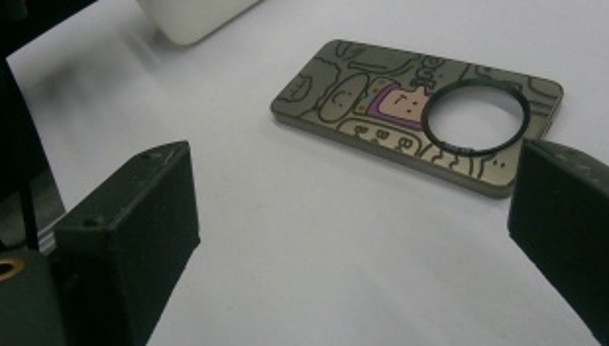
Compared with the surface at (397, 225), is the surface at (164, 122) farther from the camera? Return a boolean. True
For this photo, is the surface at (79, 156) or the case seen at (417, 115) closer to the camera? The case seen at (417, 115).
What distance is there between the surface at (397, 225) and the case seen at (417, 115)? 6.6cm.
